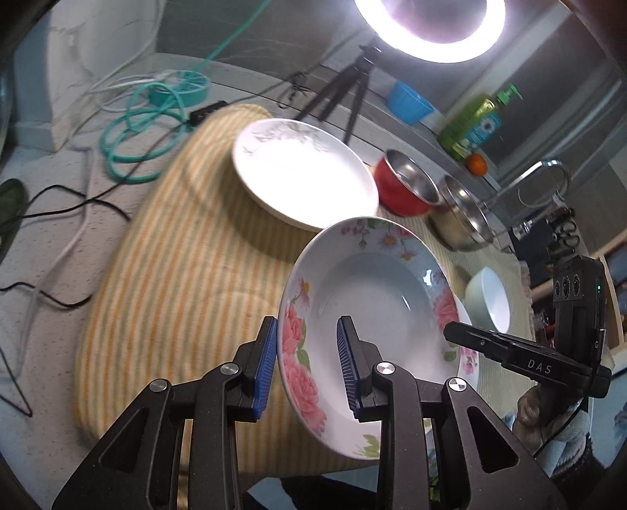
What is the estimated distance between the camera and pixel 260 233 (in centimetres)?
22.5

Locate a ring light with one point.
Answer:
(431,23)

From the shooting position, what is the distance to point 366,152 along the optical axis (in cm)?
46.2

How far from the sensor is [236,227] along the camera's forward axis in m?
0.22

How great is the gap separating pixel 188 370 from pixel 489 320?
35.3cm

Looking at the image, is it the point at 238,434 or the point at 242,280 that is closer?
the point at 238,434

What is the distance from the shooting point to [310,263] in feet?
0.45

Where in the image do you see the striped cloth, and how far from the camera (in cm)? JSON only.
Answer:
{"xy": [188, 267], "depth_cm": 18.2}

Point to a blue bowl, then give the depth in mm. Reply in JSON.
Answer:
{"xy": [407, 102], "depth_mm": 400}

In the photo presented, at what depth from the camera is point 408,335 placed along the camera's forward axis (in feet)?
0.60

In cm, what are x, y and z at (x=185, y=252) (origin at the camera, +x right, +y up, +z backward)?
(-10.5, 0.6, -18.6)

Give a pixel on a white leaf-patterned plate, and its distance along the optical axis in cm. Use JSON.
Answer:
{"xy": [301, 176], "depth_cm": 28.2}

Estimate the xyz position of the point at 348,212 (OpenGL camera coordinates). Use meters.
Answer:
(0.047, 0.056, -0.278)

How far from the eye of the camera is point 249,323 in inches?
7.30

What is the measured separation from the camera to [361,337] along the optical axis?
0.533ft

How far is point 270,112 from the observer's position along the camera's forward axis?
1.268ft

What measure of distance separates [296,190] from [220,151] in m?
0.10

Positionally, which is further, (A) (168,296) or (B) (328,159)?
(B) (328,159)

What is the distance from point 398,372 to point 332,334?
0.08 metres

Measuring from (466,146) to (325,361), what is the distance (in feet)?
2.00

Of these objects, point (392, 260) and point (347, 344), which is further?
point (392, 260)
